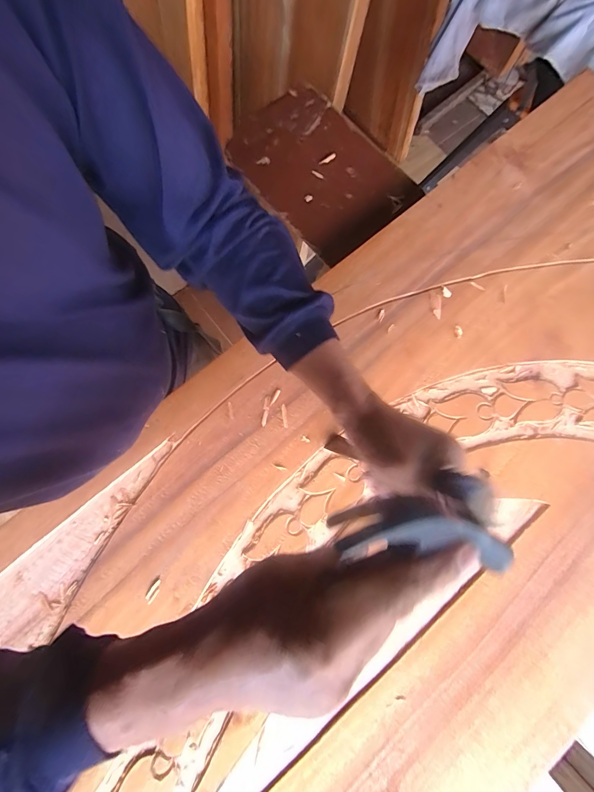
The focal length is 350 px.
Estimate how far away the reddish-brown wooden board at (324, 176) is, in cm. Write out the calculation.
Edges: (260, 109), (380, 231)
Physical size ≈ 27.0 cm
Apparent size = sqrt((380 - 260)^2 + (231 - 109)^2) = 171 px
Distance = focal length * physical size / apparent size = 350 * 27.0 / 171 = 55.3 cm
